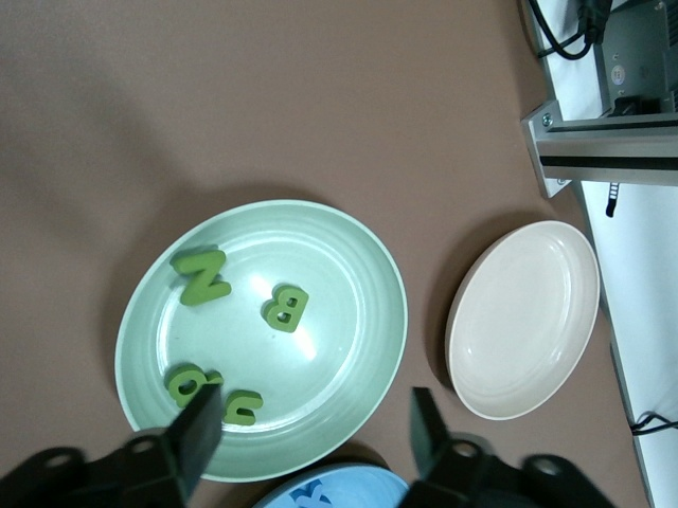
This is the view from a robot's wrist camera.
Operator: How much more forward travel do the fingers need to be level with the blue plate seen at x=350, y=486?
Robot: 0.171 m.
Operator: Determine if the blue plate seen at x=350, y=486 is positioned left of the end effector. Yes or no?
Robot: No.
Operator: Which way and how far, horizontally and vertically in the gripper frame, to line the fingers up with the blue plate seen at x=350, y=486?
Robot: Right by 0.017 m, down by 0.148 m.
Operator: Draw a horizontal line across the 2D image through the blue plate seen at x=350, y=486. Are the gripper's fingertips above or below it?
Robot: Above.
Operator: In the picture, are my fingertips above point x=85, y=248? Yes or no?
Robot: No.
